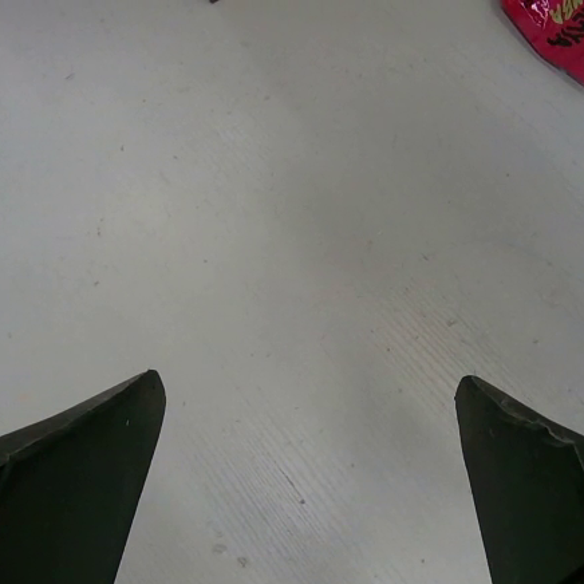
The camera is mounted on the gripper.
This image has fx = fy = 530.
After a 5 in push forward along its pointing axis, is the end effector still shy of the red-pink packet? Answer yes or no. yes
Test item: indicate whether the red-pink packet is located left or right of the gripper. right
